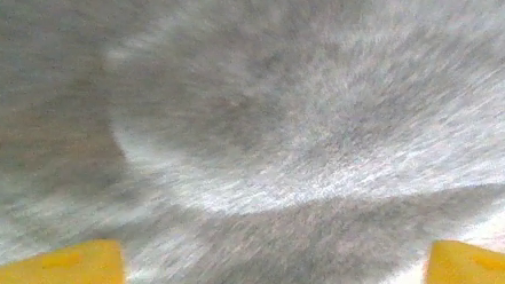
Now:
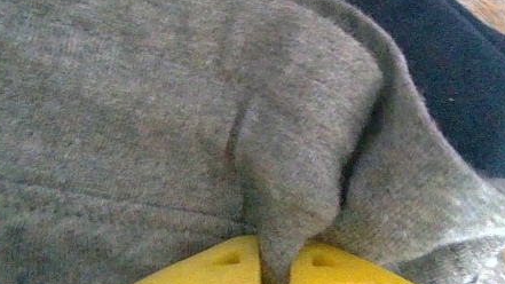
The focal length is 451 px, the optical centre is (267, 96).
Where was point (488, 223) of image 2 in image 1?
moved
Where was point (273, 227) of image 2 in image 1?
moved
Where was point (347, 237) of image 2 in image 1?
moved
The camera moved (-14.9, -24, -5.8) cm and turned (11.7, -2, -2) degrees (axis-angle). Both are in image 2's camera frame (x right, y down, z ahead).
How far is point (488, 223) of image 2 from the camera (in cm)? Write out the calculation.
In image 1: it moved, so can't triangulate
Depth by eye: about 8.4 cm
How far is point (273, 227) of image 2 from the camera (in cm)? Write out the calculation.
In image 1: it moved, so can't triangulate
Depth by eye: about 8.4 cm
